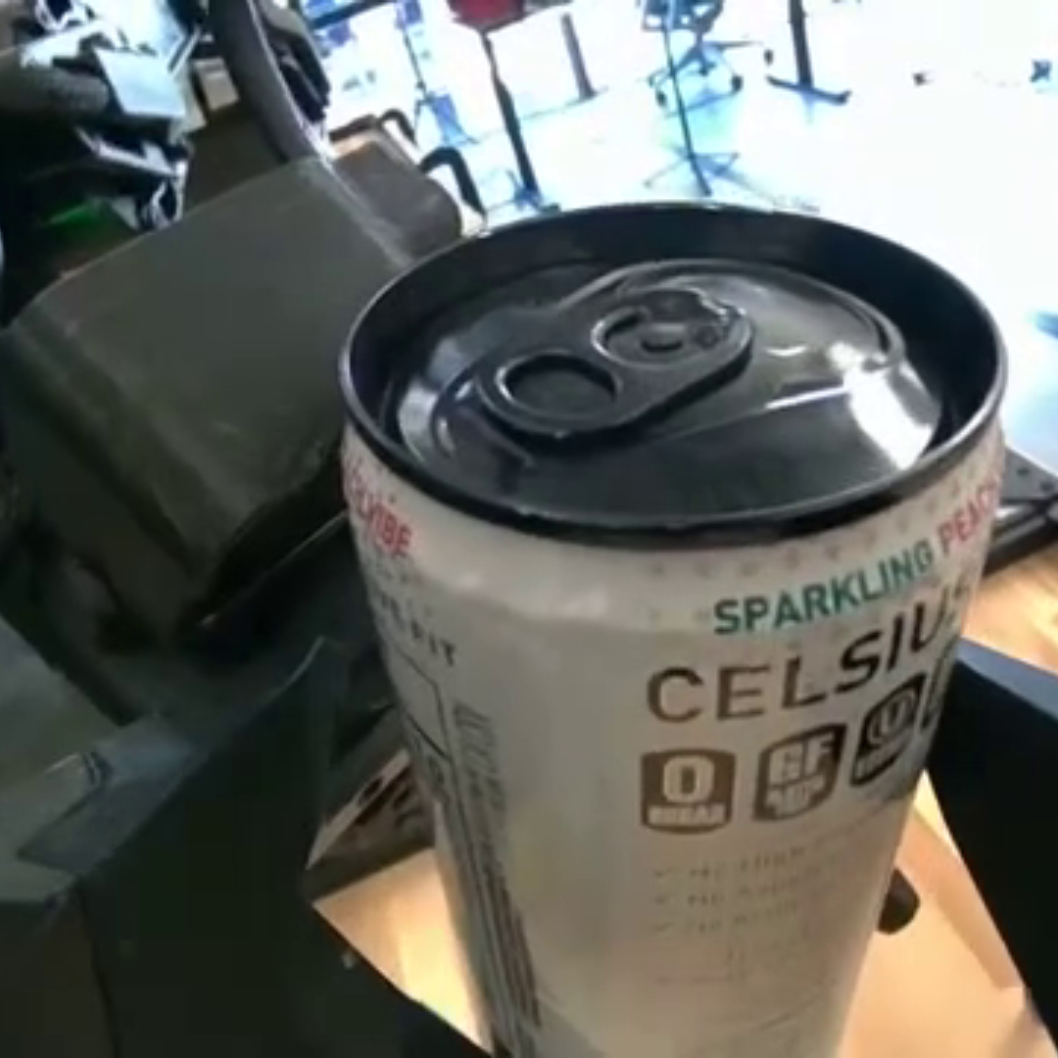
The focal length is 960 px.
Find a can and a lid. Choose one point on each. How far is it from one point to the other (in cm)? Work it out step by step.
Can: pixel (674, 454), depth ≈ 7.5 cm
Lid: pixel (695, 371), depth ≈ 8.1 cm
Gap in the image plane ≈ 0.8 cm
Depth gap = 8.1 − 7.5 = 0.6 cm
Total distance = √(gap in the image plane² + depth gap²) = √(0.8² + 0.6²) = 1.0 cm
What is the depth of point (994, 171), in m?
3.16
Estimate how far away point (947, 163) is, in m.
3.35
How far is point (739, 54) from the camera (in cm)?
455.9
